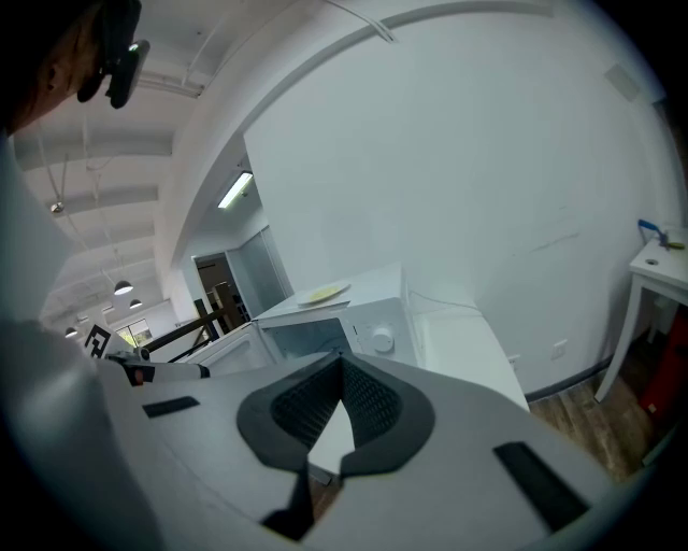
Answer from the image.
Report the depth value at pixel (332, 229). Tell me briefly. Maybe 72.0 cm.
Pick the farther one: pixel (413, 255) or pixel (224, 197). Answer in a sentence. I think pixel (224, 197).
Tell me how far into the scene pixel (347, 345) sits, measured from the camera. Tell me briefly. Looks like 53.3 cm.
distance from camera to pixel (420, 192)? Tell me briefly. Somewhere near 52.6 cm.
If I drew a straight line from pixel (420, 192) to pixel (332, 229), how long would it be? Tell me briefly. ~39.8 cm
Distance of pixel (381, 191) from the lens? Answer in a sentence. The camera is 58.5 cm from pixel (381, 191).
